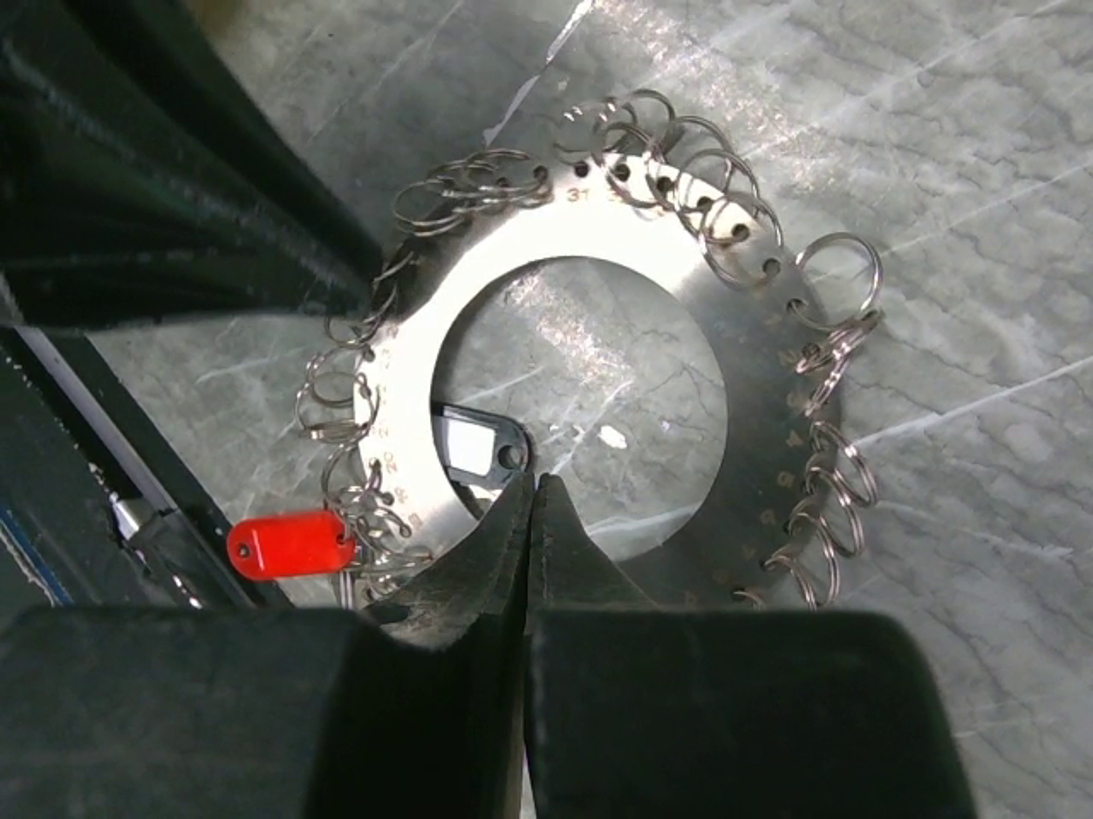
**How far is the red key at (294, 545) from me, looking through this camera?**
8.7 in.

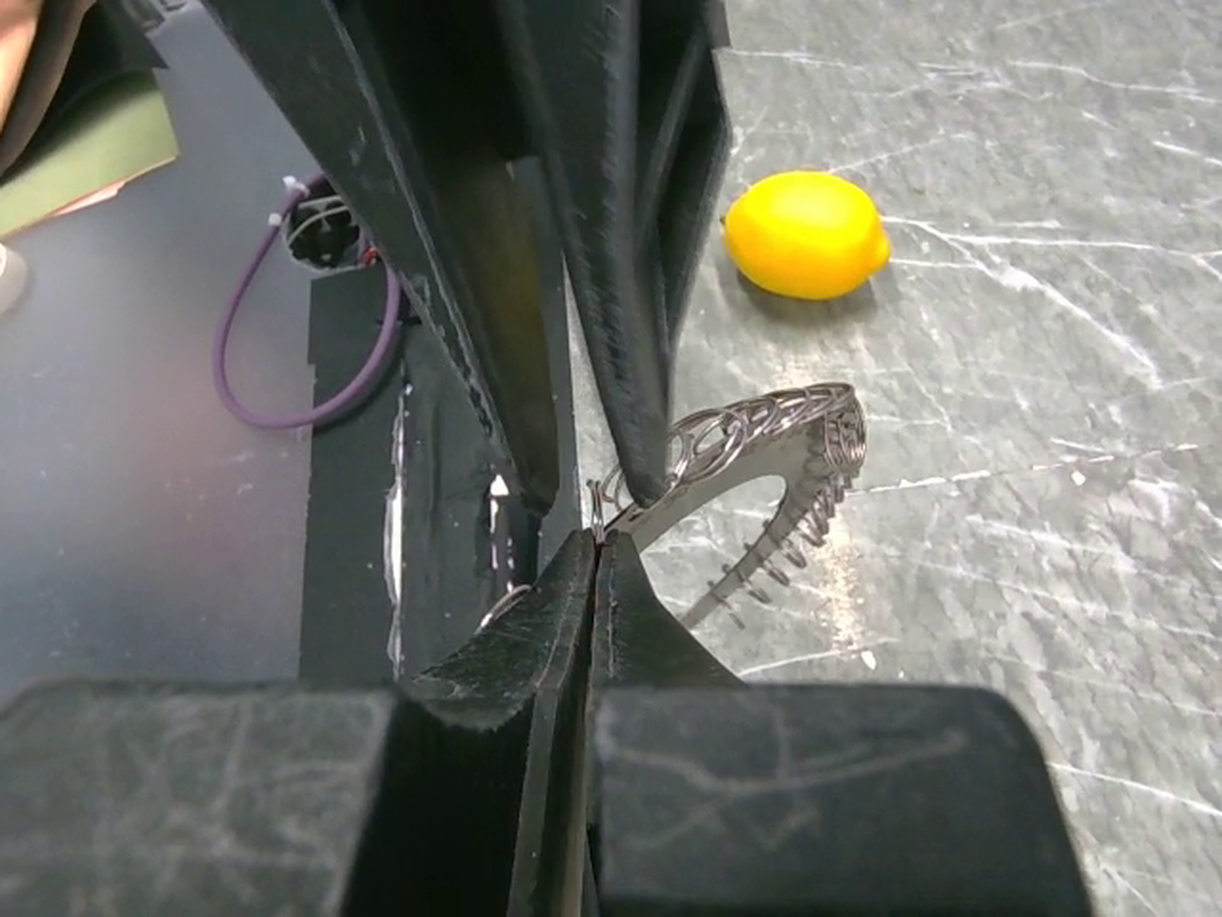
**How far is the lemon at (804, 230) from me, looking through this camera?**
15.4 in.

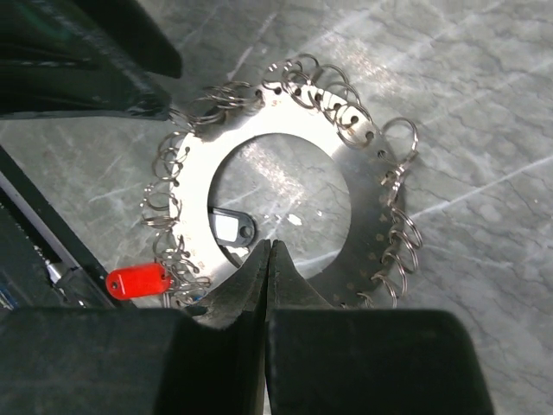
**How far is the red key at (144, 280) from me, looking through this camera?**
8.9 in.

